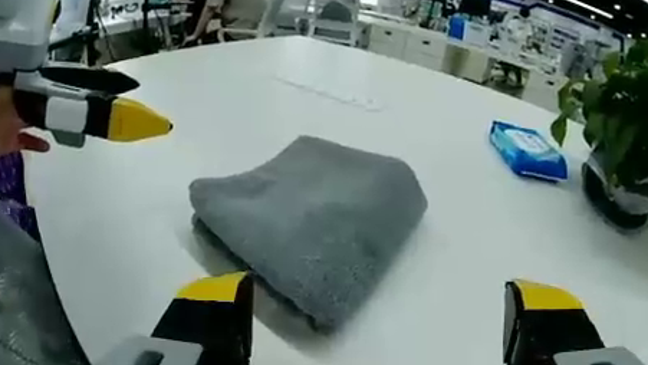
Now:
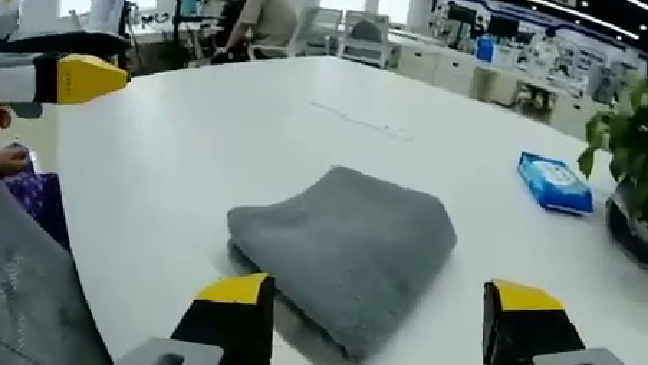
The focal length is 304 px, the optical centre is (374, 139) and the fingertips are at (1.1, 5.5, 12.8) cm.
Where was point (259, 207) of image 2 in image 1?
[223, 178]
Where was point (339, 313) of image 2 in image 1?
[307, 283]
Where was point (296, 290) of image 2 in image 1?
[259, 259]
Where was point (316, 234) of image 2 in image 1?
[282, 203]
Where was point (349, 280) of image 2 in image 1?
[316, 248]
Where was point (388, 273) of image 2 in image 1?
[357, 239]
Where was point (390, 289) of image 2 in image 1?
[359, 255]
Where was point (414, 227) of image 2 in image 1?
[383, 192]
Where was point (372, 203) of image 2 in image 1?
[339, 170]
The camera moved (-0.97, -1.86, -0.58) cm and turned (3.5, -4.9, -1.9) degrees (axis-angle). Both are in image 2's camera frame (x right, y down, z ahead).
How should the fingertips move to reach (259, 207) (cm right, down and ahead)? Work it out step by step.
In image 1: (223, 178)
Lens distortion: too large to triangulate
Depth ≈ 27.7 cm
Right of the camera ≈ -11.3 cm
Down from the camera ≈ 6.7 cm
From the fingertips = (right, down, depth) - fingertips = (-11.3, 6.7, 27.7) - (1.1, 5.5, 12.8) = (-12.4, 1.2, 14.9) cm
Between the fingers? no
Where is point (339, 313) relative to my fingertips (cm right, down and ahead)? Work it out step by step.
In image 1: (307, 283)
Lens distortion: too large to triangulate
Depth ≈ 19.3 cm
Right of the camera ≈ -2.5 cm
Down from the camera ≈ 12.7 cm
From the fingertips = (right, down, depth) - fingertips = (-2.5, 12.7, 19.3) - (1.1, 5.5, 12.8) = (-3.6, 7.2, 6.5) cm
Between the fingers? no
